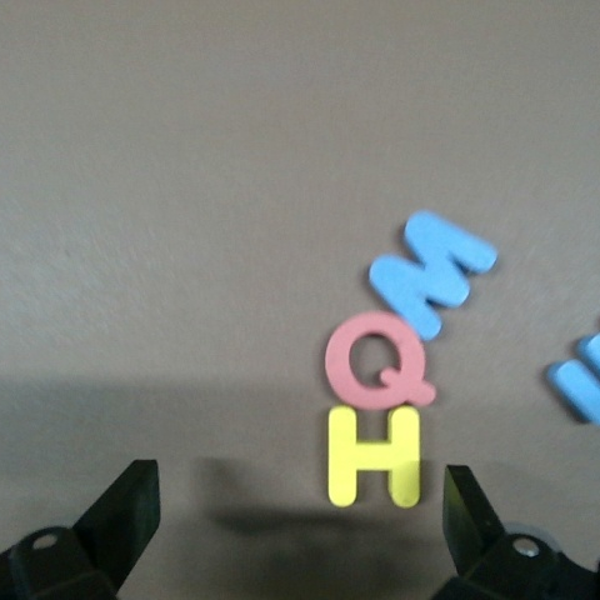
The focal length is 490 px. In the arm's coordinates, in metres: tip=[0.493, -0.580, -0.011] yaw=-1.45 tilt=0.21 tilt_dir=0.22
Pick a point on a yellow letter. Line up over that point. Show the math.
Yellow letter: pixel (396, 455)
Going straight down, the gripper lands at: (302, 488)
Offset right in the picture ≈ 0.032 m
Offset up in the picture ≈ 0.012 m
Picture right, in the arm's axes = (cos(yaw), sin(yaw)) = (cos(-1.45), sin(-1.45)) = (0.121, -0.993)
Picture up, in the arm's axes = (-sin(yaw), cos(yaw)) = (0.993, 0.121)
Move = offset right × picture right + offset up × picture up = 0.032 × (0.121, -0.993) + 0.012 × (0.993, 0.121) = (0.016, -0.030) m
Goal = tip + move = (0.493, -0.580) + (0.016, -0.030) = (0.509, -0.610) m
Distance to move = √(0.016² + (-0.030)²) = 0.034 m
Lined up already (within 0.02 m)? 0.034 ≥ 0.02, so no
